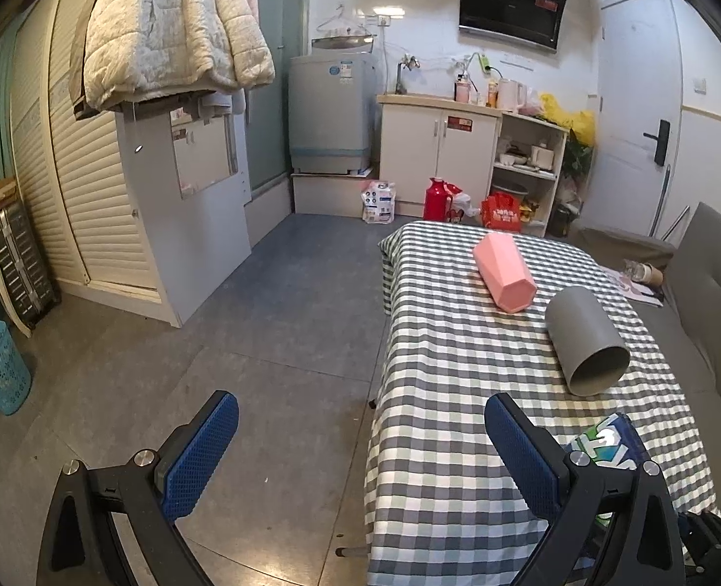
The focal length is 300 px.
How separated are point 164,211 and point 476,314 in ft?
3.292

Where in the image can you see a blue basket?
(0,364)

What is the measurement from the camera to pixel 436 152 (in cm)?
164.9

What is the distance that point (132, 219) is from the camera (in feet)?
2.627

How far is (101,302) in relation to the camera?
1131 mm

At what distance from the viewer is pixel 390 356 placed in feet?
0.925

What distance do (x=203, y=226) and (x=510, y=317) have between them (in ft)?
3.782

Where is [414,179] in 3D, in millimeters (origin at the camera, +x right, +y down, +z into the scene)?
(338, -713, 1774)

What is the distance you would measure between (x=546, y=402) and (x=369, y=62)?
78.01 inches

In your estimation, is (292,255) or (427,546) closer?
(427,546)

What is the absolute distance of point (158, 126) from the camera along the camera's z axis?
70.5 cm

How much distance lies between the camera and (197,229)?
41.15 inches

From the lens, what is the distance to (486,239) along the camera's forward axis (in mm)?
361

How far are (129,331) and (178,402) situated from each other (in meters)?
0.507

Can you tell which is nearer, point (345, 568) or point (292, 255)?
point (345, 568)

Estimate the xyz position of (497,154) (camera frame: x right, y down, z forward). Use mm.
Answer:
(895, -924, 1693)

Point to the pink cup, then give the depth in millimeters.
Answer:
(507,280), 304 millimeters

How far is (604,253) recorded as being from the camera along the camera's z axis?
83.7 cm

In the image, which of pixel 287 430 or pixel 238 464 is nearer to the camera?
pixel 238 464
